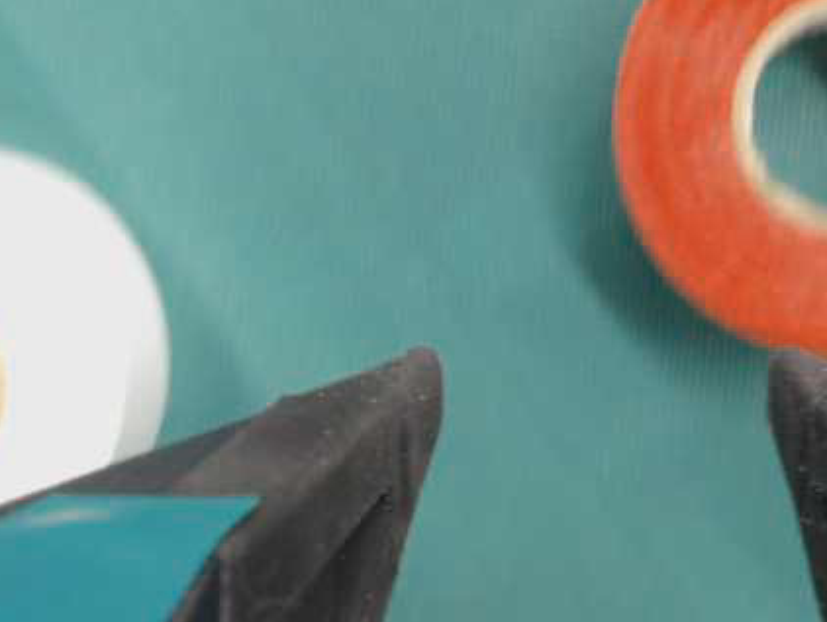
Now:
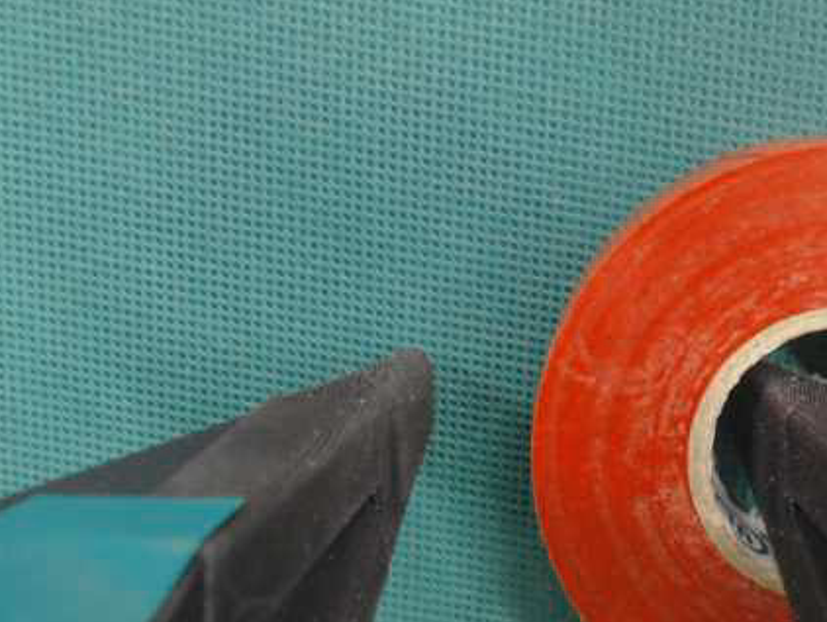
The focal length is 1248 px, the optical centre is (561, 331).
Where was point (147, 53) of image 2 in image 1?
out of view
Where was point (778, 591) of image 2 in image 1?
moved
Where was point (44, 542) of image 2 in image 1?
on the gripper
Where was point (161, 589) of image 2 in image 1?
on the gripper
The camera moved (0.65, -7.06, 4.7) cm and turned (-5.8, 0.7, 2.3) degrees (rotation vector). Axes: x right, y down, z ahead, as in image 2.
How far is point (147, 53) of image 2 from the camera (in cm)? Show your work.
Same point in image 1: out of view, so can't triangulate
Depth ≈ 16.1 cm
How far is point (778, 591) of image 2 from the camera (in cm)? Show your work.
Same point in image 1: it moved, so can't triangulate
Depth ≈ 14.5 cm
